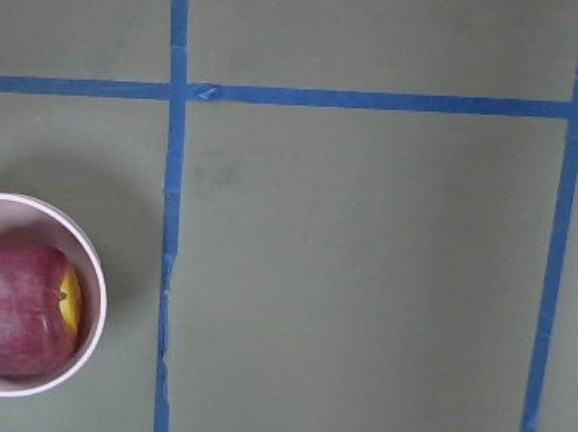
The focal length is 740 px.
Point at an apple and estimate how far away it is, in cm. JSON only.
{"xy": [13, 297], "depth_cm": 40.5}
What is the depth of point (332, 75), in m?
0.432
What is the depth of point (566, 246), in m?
0.447
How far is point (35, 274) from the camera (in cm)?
41.0
